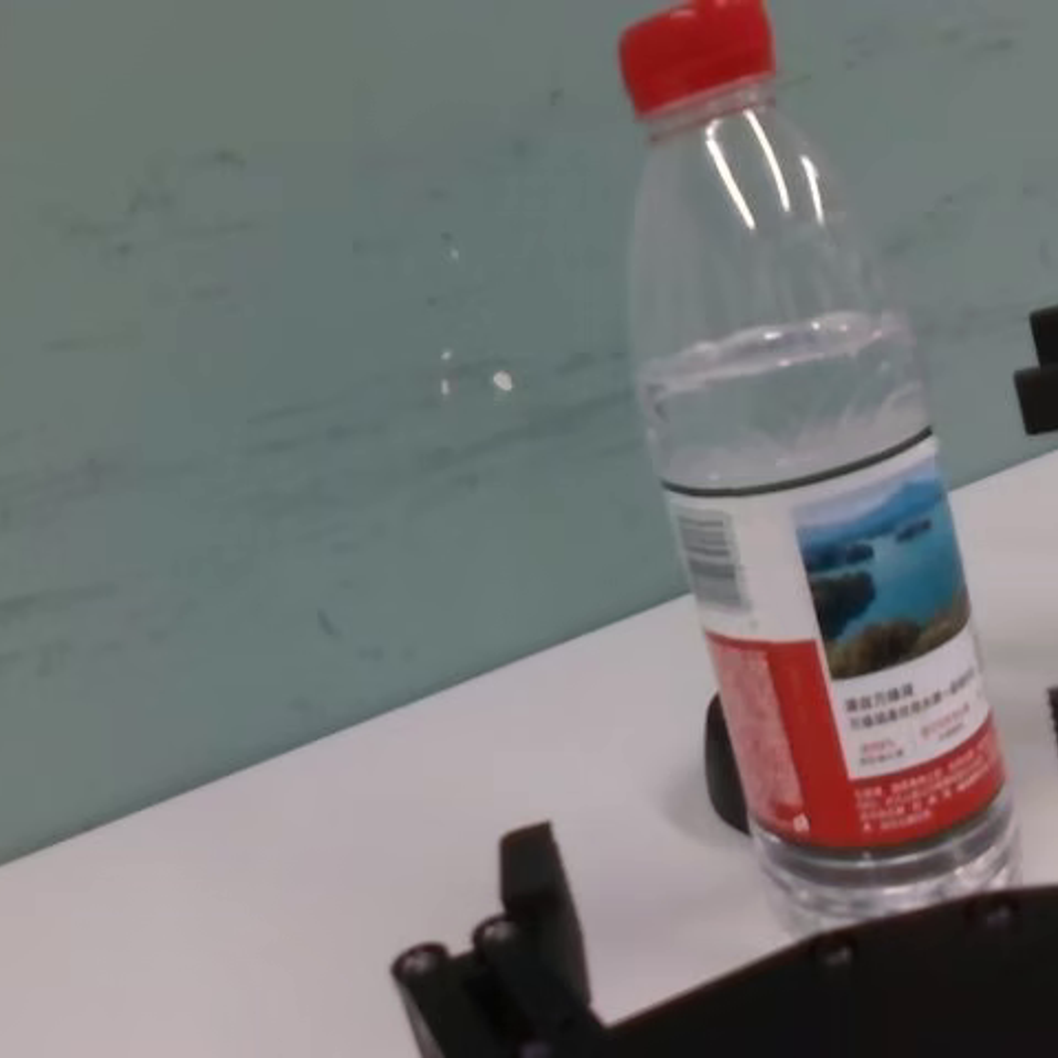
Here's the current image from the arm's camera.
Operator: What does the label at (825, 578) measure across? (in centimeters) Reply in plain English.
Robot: The width across the label at (825, 578) works out to 5.7 centimeters.
